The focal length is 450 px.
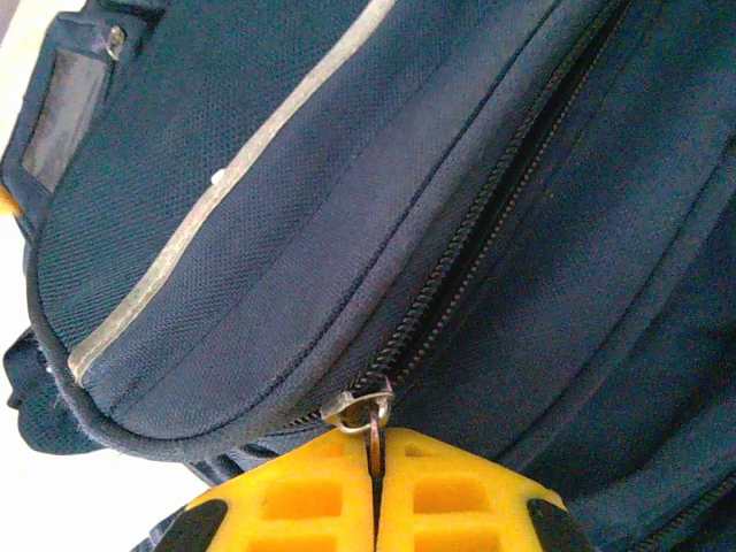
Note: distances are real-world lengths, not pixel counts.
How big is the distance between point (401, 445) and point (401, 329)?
23mm

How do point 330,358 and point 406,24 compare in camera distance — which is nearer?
point 330,358

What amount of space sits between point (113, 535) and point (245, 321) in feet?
0.851

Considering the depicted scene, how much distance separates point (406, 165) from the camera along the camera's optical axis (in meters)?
0.096

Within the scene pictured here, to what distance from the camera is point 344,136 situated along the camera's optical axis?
10.9cm

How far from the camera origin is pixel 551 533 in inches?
2.22

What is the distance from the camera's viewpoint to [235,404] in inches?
3.68

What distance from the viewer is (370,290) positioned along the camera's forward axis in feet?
0.294

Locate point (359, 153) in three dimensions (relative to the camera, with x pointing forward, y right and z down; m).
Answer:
(0.104, -0.002, -0.029)

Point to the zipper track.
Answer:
(495, 217)

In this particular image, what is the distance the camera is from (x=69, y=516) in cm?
29.3

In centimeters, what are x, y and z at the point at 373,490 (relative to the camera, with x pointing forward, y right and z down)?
(6.9, 0.1, 3.2)

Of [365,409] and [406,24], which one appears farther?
[406,24]

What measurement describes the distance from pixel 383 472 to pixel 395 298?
33 mm

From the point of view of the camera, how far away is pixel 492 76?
94 mm

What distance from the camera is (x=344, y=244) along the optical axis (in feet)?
0.315

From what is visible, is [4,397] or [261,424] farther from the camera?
[4,397]
